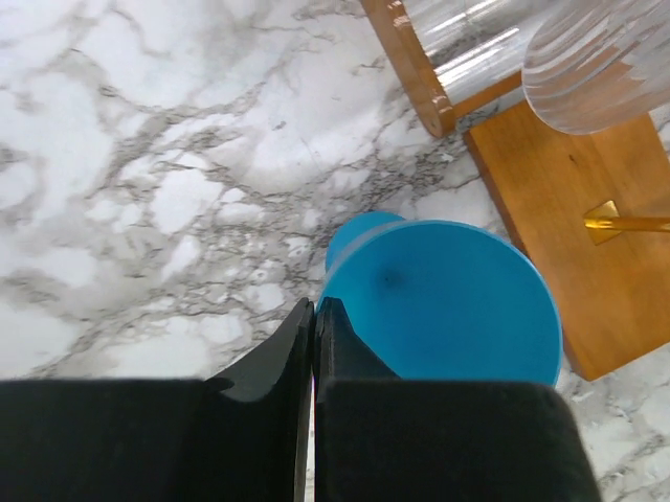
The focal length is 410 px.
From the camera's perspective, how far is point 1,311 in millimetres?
314

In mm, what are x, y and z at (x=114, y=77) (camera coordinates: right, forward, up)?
(-165, 299, 131)

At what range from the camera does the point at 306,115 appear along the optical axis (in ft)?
0.997

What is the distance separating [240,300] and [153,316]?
0.069 meters

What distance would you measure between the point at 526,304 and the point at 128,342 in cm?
29.3

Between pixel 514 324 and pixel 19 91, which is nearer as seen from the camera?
pixel 514 324

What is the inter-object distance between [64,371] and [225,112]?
239 mm

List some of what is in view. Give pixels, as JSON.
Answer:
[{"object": "upright blue wine glass", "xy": [445, 303]}]

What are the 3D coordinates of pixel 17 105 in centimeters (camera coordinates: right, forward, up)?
(-23.7, 29.9, 11.2)

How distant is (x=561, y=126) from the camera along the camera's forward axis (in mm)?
178

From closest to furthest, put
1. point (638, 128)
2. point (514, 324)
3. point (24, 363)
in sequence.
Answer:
point (514, 324) < point (638, 128) < point (24, 363)

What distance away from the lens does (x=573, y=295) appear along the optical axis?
0.301 metres

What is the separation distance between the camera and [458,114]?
27.6 cm

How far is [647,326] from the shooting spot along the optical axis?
0.306m

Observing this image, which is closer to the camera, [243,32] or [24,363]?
[243,32]

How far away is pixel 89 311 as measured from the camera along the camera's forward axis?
31.6cm

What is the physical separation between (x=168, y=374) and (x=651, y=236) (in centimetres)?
38.1

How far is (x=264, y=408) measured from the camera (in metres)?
0.042
